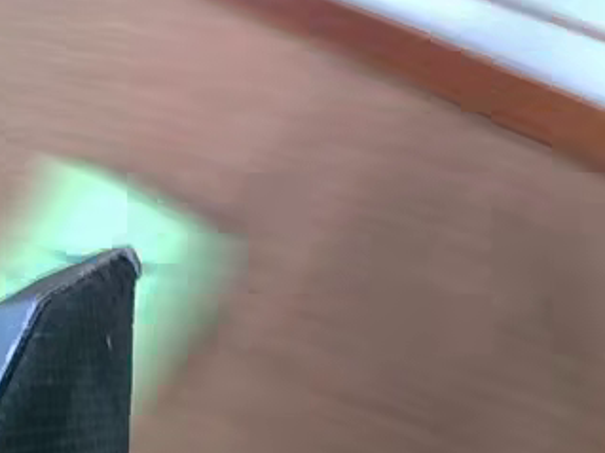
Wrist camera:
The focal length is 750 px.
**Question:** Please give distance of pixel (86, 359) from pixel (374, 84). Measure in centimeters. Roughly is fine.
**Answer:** 14

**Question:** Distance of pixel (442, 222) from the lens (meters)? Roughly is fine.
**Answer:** 0.18

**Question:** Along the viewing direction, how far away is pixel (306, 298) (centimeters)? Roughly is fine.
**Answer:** 18

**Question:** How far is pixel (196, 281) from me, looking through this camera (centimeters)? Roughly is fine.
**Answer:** 18

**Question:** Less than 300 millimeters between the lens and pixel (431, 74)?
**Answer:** Yes.

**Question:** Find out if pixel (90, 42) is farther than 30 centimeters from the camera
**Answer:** No.

